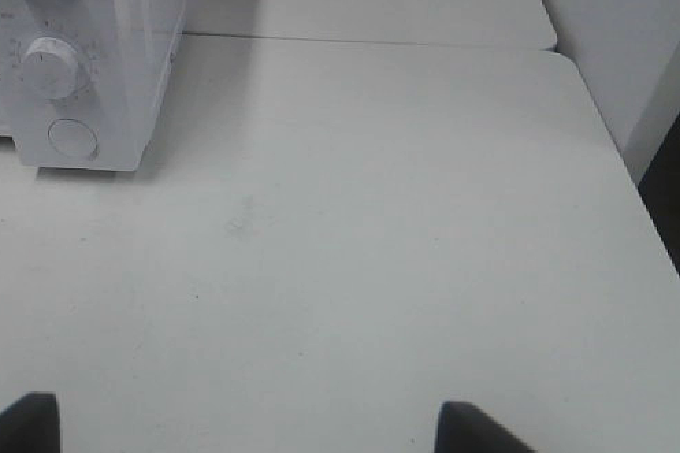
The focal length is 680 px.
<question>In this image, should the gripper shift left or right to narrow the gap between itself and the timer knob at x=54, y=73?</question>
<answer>Left</answer>
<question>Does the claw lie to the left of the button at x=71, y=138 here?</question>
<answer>Nope</answer>
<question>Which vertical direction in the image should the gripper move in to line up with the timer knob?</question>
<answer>Up</answer>
